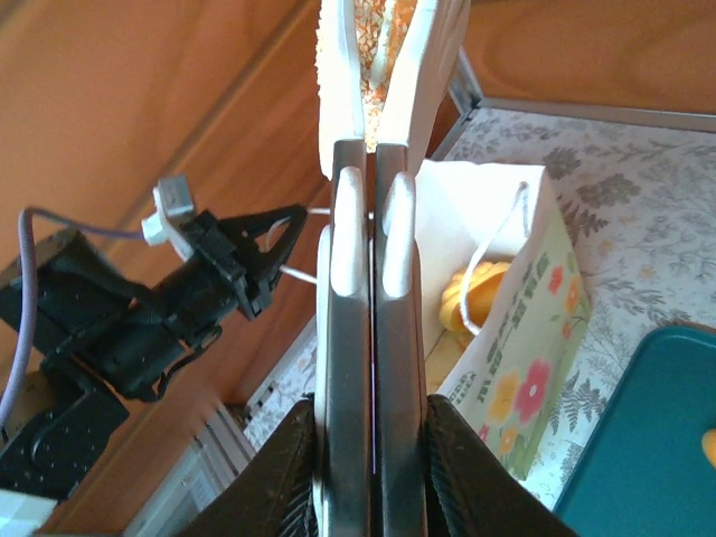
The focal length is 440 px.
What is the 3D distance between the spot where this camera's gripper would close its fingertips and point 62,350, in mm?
279

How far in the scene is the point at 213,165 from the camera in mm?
597

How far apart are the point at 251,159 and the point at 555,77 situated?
0.49m

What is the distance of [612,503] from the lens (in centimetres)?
40.5

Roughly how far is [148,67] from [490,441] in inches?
21.43

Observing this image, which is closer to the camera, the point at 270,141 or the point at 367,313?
the point at 367,313

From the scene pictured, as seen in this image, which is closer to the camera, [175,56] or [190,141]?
[175,56]

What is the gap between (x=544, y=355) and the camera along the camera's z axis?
0.41 metres

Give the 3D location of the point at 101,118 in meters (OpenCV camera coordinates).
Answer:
(-0.296, -0.177, 0.494)

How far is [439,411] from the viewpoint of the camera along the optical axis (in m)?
0.08

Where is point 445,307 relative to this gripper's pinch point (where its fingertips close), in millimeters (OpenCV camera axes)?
(88, 4, 360)

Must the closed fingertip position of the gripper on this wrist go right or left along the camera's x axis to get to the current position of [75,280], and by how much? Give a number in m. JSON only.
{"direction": "left", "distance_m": 0.187}

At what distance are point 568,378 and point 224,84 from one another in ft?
1.83

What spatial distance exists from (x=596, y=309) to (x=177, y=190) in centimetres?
46.8

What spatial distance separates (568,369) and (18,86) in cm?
65.9

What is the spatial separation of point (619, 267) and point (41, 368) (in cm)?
58.0

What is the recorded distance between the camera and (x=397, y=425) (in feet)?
0.25

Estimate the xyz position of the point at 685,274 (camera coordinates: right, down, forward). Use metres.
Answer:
(0.357, 0.002, 0.472)

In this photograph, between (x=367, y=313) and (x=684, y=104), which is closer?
(x=367, y=313)

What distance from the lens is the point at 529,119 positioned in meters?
0.71

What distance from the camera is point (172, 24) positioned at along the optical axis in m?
0.51

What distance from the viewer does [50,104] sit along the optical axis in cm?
46.2

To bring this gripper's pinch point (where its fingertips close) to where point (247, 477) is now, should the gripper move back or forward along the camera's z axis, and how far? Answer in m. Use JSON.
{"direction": "back", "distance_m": 0.035}

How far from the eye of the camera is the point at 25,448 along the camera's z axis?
0.883ft

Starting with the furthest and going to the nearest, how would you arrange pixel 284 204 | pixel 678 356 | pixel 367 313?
pixel 284 204
pixel 678 356
pixel 367 313

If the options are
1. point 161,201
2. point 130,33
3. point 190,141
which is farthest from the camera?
point 190,141

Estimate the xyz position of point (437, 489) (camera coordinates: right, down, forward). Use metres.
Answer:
(0.013, 0.037, 0.074)
